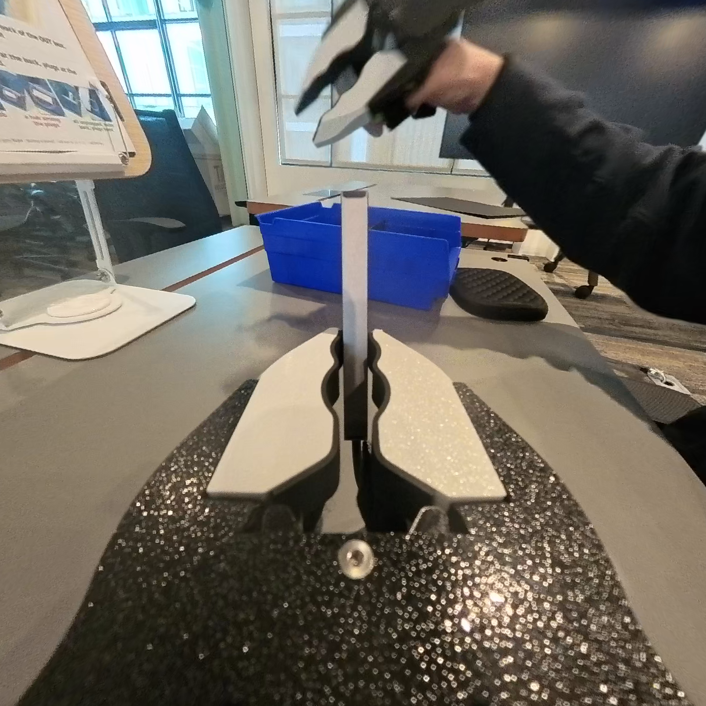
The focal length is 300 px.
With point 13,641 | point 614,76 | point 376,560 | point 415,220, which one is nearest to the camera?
point 376,560

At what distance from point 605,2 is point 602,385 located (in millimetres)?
2885

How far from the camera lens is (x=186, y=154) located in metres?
1.199

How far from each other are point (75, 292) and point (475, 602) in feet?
1.829

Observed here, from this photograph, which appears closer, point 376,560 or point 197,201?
point 376,560

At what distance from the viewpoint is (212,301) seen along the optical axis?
0.423m

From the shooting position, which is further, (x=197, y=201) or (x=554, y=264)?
(x=554, y=264)

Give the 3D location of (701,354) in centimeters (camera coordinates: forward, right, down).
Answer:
(176.9, 208.3, 1.0)

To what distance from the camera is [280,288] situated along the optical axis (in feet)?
1.570

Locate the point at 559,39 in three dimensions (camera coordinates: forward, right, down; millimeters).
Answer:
(1900, 1322, -2009)

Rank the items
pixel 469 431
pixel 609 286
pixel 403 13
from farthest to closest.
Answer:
pixel 609 286 → pixel 403 13 → pixel 469 431

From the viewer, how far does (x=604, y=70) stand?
191.8 cm

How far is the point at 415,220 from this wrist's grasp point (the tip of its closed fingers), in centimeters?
48.0

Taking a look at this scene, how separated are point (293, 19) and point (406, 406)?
490.9 cm

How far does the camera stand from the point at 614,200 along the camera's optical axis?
11.48 inches

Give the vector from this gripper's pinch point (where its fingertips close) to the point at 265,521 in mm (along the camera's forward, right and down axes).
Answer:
(-86, -18, 42)

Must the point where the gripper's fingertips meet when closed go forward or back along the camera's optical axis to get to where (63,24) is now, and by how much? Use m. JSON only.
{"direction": "forward", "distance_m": 0.183}

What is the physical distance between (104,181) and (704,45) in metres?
3.258

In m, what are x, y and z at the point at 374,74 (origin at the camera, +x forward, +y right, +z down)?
(0.243, 0.018, -0.228)

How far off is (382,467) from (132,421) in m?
0.243

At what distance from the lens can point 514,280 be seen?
49.8 cm

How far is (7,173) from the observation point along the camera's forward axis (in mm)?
268

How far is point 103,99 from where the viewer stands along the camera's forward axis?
360 mm

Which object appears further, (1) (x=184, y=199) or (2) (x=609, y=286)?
(2) (x=609, y=286)

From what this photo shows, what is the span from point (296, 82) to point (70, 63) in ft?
14.252

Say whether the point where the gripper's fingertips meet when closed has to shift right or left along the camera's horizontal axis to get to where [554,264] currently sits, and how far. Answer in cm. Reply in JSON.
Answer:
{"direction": "right", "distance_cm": 199.2}

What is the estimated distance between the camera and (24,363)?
0.286 m
